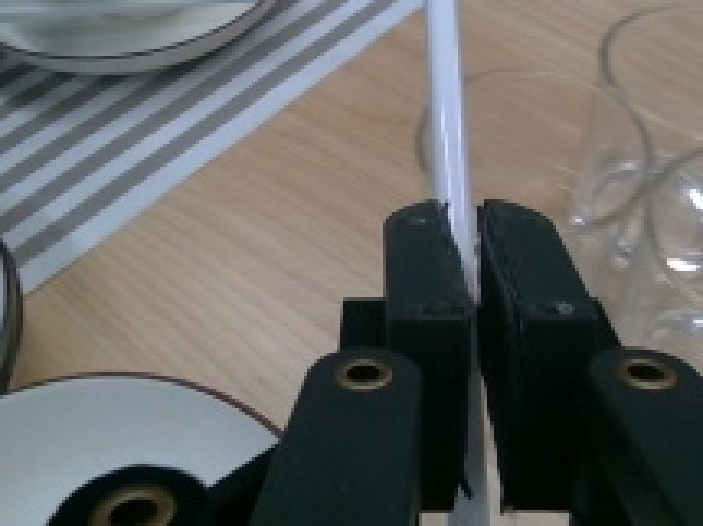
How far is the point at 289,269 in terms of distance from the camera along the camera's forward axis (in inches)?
11.70

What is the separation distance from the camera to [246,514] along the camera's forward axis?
0.218 feet

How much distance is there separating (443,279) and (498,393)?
0.01m

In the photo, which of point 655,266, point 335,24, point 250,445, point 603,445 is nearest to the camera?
point 603,445

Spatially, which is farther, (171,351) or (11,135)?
(11,135)

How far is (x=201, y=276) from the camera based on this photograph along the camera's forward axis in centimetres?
29.8

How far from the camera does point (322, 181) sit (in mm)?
325

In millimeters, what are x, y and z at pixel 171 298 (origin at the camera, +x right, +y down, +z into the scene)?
(-72, 14, 292)

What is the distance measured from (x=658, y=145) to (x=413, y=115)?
0.497 ft

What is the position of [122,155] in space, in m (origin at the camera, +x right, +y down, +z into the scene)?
(-0.108, -0.052, 0.344)

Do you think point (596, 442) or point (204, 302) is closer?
point (596, 442)

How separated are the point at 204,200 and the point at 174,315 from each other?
0.198 feet

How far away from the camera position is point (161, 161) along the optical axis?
339 millimetres

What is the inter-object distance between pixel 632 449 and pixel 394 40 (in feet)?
1.16

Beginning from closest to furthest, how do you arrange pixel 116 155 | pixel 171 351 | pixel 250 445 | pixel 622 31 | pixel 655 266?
pixel 250 445 < pixel 655 266 < pixel 622 31 < pixel 171 351 < pixel 116 155

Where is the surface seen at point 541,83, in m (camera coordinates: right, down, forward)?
(0.065, -0.062, 0.236)

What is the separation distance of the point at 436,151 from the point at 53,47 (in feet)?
1.07

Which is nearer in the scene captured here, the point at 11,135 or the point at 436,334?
the point at 436,334

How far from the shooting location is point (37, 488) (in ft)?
0.57

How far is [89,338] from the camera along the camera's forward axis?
284mm

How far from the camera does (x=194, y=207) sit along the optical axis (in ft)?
1.05

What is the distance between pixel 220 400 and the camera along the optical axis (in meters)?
0.16

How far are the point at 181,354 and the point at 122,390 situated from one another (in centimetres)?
11.3
